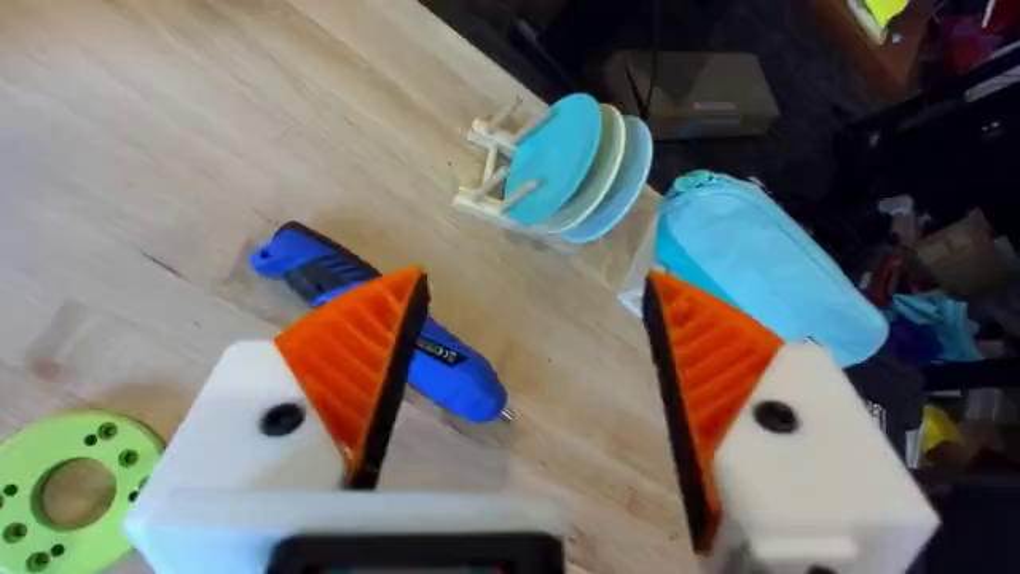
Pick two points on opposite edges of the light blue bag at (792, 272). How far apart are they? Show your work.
Real span ≈ 21.9 cm
Edges: (660, 201), (888, 325)
Span in pixels = √((888 − 660)² + (325 − 201)²) = 260 px
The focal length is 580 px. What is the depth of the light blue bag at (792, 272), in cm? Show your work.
Depth = focal length × real span ÷ span in pixels = 580 × 21.9 ÷ 260 = 48.9 cm
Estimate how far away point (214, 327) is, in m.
0.387
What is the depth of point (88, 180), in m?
0.375
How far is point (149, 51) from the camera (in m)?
0.412
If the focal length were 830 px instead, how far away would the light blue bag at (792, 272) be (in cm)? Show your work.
Depth = focal length × real span ÷ span in pixels = 830 × 21.9 ÷ 260 = 69.9 cm
